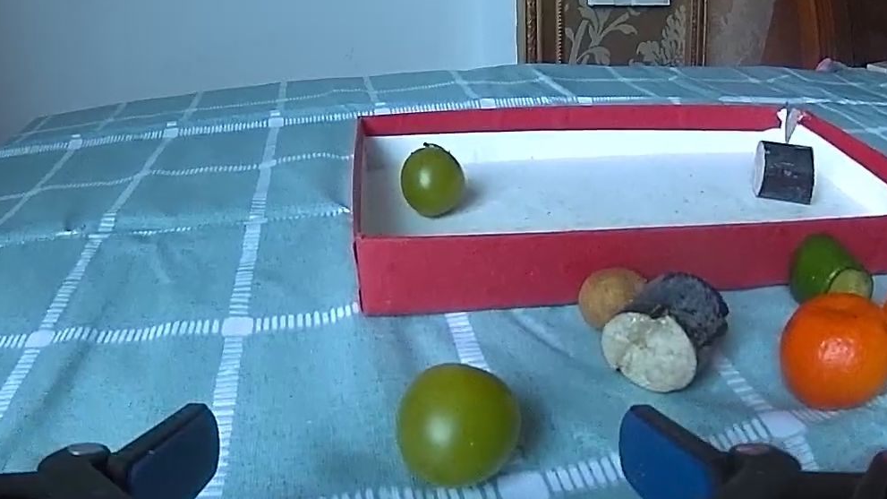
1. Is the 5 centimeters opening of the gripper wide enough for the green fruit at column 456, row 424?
Yes
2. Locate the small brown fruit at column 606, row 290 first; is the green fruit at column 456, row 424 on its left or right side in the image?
Left
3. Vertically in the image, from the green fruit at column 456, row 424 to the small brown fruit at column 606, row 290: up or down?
Up
